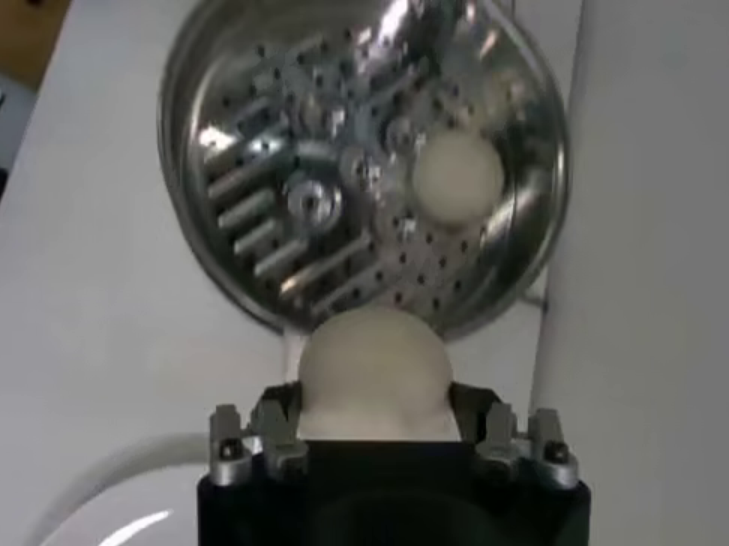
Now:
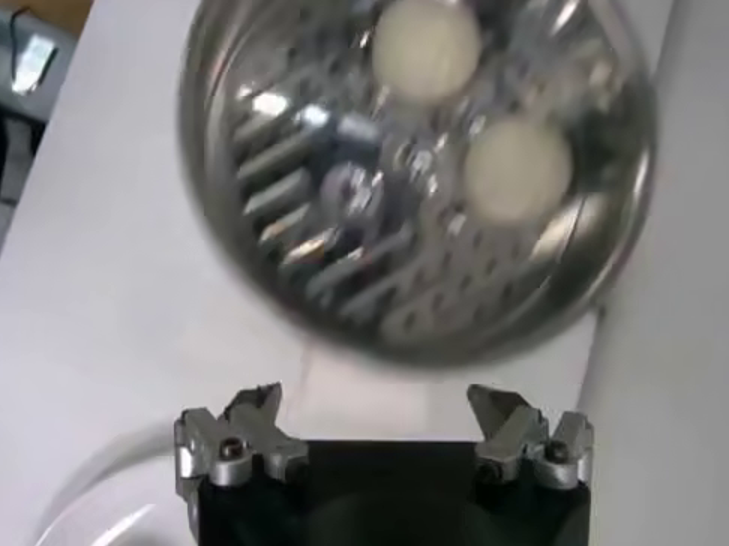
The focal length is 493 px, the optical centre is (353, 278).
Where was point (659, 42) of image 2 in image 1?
[569, 69]
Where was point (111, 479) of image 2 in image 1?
[95, 502]
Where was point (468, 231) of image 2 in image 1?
[419, 234]
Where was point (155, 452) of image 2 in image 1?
[136, 473]
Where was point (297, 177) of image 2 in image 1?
[262, 195]
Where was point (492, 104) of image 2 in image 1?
[431, 121]
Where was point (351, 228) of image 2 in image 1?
[315, 238]
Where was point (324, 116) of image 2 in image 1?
[284, 140]
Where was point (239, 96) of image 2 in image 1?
[208, 124]
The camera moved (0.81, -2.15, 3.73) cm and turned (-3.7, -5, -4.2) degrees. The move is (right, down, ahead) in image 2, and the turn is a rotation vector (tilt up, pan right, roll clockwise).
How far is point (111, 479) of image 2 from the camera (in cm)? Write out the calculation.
In image 1: (95, 502)
Lens distortion: small
Corrected for the turn = (95, 502) rotated by (3.7, 5, 4.2) degrees = (140, 440)
Disparity in y = 440 - 479 = -39 px
Pixels from centre = 440 - 278 = 162 px
Depth = (focal length * move down - pixels from centre * move ahead) / disparity = (493 * (-2.15) - 162 * 3.73) / (-39) = (-1059.95 - 604.26) / (-39) = -1664.21 / (-39) = 42.7 cm
